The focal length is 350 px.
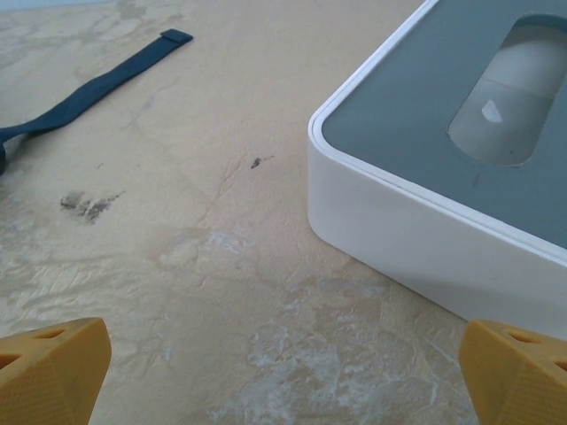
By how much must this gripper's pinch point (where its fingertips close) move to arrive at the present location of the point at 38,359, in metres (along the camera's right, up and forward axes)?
(-0.050, 0.004, -0.024)

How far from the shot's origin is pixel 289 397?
134 mm

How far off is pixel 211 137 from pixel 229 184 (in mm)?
43

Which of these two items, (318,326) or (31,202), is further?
(31,202)

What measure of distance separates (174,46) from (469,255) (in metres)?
0.28

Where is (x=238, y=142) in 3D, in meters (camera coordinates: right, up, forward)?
(-0.027, 0.042, 0.220)

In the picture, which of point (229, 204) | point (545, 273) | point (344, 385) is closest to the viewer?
point (545, 273)

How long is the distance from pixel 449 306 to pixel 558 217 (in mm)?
58

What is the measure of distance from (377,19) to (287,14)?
0.08 meters

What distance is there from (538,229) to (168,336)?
142mm

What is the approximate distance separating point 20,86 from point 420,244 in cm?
31.0

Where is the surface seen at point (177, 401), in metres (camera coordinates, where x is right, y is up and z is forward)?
(-0.040, -0.074, 0.135)

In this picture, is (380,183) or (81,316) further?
(81,316)

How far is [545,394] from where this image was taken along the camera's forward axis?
65 millimetres

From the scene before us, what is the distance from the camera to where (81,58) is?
28.9cm

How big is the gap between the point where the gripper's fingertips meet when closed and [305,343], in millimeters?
57

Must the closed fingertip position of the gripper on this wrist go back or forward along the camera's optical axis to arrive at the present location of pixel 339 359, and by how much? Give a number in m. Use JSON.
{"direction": "forward", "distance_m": 0.047}

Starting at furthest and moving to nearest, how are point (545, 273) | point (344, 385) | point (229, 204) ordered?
point (229, 204) > point (344, 385) > point (545, 273)

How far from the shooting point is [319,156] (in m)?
0.13

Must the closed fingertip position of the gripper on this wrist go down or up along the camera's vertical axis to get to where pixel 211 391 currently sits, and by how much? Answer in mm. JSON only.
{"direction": "down", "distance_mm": 37}

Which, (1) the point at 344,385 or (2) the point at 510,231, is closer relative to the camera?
(2) the point at 510,231

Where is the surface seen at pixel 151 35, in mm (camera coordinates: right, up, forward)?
(-115, 155, 307)

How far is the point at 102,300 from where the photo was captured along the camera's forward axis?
161 millimetres

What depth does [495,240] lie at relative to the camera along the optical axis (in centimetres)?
10.5

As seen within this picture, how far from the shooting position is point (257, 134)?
8.82 inches

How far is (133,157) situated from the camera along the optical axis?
21.6cm

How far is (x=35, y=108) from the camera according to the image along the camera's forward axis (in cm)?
25.2
